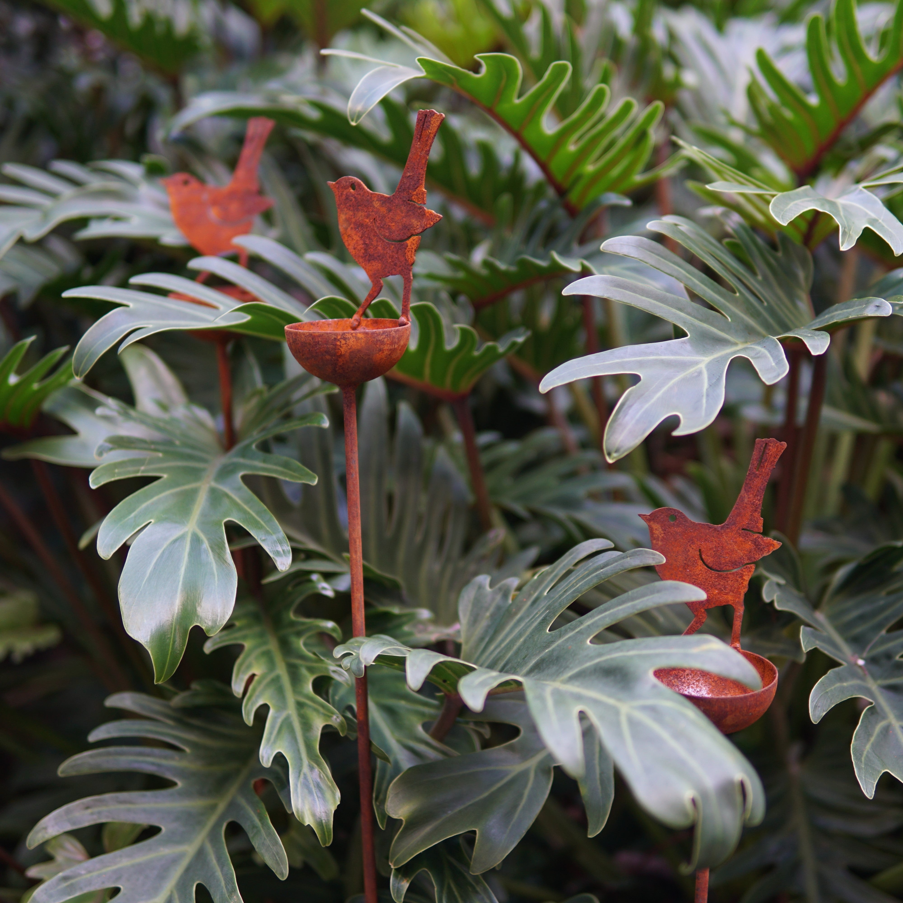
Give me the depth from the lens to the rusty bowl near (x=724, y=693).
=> approx. 769 mm
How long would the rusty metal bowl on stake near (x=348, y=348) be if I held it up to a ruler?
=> approx. 81 mm
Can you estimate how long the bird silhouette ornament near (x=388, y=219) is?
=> approx. 163 mm
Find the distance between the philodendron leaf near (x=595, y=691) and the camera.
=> approx. 666 mm
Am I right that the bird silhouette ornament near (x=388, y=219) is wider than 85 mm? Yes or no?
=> no
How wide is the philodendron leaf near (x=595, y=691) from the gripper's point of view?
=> approx. 218 mm
